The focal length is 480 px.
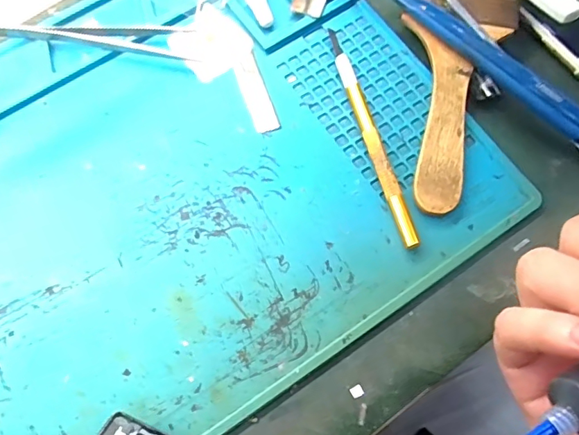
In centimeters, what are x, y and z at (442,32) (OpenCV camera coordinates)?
(8.2, -9.8, 27.6)

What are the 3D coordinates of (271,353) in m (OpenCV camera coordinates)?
(-0.009, 0.066, 0.226)

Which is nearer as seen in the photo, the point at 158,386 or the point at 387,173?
the point at 158,386

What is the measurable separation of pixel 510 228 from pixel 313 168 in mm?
108

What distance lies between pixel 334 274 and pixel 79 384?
5.28 inches

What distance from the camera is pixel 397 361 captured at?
8.96 inches

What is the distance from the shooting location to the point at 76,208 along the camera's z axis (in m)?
0.25

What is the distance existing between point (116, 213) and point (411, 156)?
159 mm

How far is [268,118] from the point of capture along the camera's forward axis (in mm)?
273

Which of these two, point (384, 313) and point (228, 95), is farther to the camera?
point (228, 95)

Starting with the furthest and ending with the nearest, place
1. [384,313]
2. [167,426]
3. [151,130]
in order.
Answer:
[151,130], [384,313], [167,426]

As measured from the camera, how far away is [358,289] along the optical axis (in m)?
0.24

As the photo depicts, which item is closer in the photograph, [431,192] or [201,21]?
[431,192]

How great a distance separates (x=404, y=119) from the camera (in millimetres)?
276

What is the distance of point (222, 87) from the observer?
0.919ft

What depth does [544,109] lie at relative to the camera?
0.26 metres

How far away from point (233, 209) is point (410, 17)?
0.15 metres

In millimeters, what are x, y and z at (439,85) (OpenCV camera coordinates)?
(81, -69, 270)

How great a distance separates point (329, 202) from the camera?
0.26m

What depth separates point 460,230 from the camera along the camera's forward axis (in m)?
0.25

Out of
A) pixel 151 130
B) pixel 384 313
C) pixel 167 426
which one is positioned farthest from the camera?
pixel 151 130

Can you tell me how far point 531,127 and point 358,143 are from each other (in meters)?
0.10

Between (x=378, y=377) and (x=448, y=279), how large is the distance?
2.45 inches
